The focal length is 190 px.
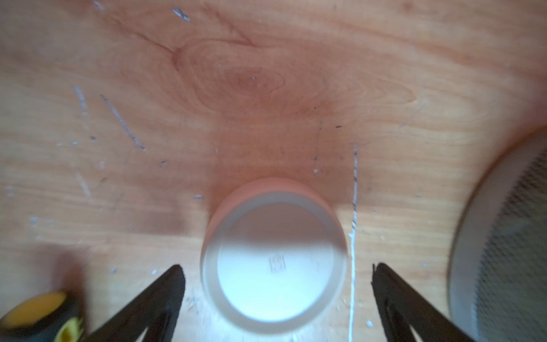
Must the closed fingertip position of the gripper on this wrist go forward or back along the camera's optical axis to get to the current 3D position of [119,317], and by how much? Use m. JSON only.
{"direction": "back", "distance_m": 0.031}

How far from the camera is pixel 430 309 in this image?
66 mm

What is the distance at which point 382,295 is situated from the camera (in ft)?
0.29

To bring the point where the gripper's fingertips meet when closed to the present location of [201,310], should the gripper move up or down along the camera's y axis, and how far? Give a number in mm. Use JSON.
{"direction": "down", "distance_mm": 34}

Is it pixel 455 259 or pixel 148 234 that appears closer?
pixel 148 234

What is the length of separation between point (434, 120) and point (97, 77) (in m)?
0.21

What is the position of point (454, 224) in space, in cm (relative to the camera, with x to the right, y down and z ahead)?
(12.7, 3.9, 13.7)

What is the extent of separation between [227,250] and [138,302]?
3.9 centimetres

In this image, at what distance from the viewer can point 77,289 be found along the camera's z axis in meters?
0.11

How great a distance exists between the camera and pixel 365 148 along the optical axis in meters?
0.12

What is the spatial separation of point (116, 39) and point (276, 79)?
88 mm

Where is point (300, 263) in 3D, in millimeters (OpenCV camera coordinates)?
(13, 51, 106)

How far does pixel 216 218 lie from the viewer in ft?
0.34

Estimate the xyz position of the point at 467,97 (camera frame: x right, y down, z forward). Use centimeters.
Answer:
(13.0, -4.3, 13.1)

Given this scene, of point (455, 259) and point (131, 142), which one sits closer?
point (131, 142)

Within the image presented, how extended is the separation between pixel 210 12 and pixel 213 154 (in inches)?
2.92

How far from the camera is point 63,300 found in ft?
0.32

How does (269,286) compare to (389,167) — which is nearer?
(269,286)

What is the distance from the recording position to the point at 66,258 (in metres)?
0.11

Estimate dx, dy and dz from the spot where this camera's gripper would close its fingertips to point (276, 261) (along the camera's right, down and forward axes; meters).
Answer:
(0.000, -0.002, 0.009)

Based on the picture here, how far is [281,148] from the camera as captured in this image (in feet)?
0.39

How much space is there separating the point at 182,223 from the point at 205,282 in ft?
0.11

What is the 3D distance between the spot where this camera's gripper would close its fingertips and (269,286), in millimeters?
15

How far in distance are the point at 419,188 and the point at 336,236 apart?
73 mm

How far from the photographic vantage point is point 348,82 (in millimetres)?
120
